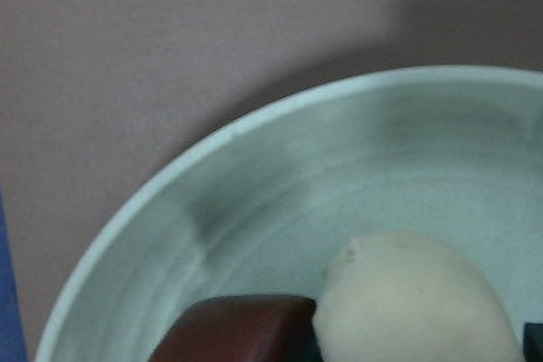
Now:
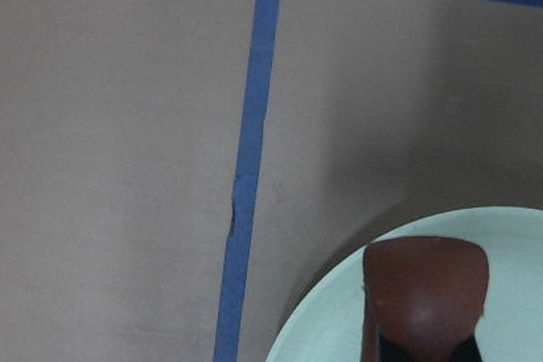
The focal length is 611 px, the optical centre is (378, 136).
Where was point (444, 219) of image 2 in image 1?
[287, 111]
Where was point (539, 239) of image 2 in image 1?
[480, 120]
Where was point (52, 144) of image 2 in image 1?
out of view
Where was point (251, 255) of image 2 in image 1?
[6, 221]
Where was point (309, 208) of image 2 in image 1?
[82, 127]
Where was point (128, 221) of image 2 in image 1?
out of view
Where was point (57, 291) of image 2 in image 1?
out of view
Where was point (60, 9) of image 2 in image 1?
out of view
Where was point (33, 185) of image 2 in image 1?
out of view
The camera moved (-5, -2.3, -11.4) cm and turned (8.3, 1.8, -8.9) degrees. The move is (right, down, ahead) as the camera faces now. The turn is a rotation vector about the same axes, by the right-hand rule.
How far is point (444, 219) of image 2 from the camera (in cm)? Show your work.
Same point in image 1: (287, 111)
Lens distortion: small
With the camera's turn undone = (287, 111) rotated by (-8.3, -1.8, 8.9) degrees = (265, 184)
Disparity in x = 265 - 444 = -179 px
Pixels from centre = 265 - 378 = -113 px
Depth = (focal length * move right - pixels from centre * move ahead) / disparity = (611 * (-5) - (-113) * (-11.4)) / (-179) = (-3055 - 1288.2) / (-179) = -4343.2 / (-179) = 24.3 cm
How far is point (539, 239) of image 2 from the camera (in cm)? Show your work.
Same point in image 1: (480, 120)
Lens distortion: small
With the camera's turn undone = (480, 120) rotated by (-8.3, -1.8, 8.9) degrees = (456, 223)
Disparity in x = 456 - 539 = -83 px
Pixels from centre = 456 - 378 = 78 px
Depth = (focal length * move right - pixels from centre * move ahead) / disparity = (611 * (-5) - 78 * (-11.4)) / (-83) = (-3055 - (-889.2)) / (-83) = -2165.8 / (-83) = 26.1 cm
